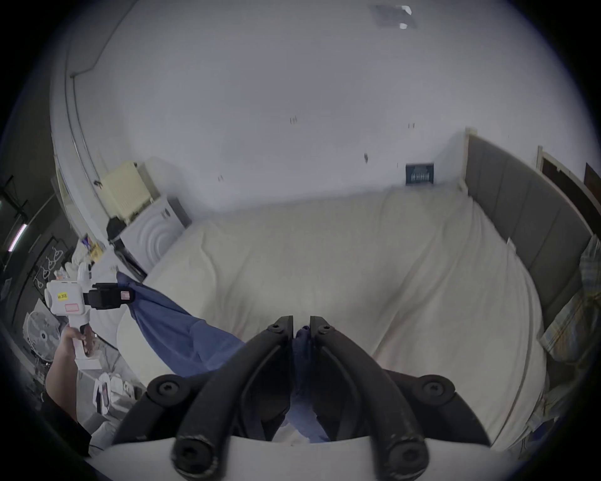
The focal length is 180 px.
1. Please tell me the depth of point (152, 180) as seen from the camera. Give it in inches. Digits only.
52.5
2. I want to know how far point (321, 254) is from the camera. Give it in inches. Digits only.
25.6
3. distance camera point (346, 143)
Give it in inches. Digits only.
33.0
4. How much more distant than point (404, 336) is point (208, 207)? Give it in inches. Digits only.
41.0
